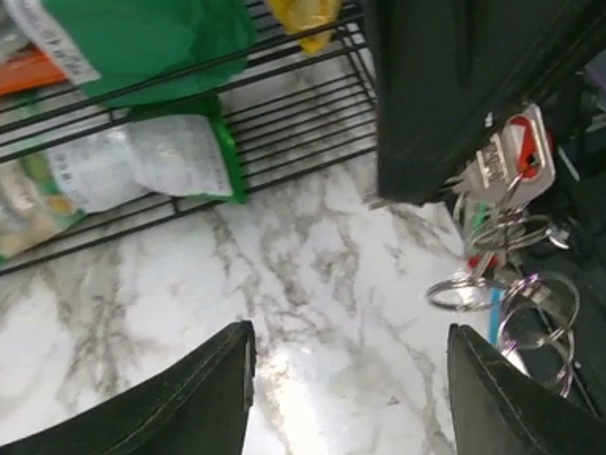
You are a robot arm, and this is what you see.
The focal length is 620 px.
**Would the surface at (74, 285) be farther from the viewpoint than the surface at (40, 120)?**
Yes.

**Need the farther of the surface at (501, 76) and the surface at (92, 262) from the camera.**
surface at (92, 262)

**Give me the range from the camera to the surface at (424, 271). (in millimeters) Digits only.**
531

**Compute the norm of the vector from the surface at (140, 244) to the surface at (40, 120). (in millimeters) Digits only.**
164

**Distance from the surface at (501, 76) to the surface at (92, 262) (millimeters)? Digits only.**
528

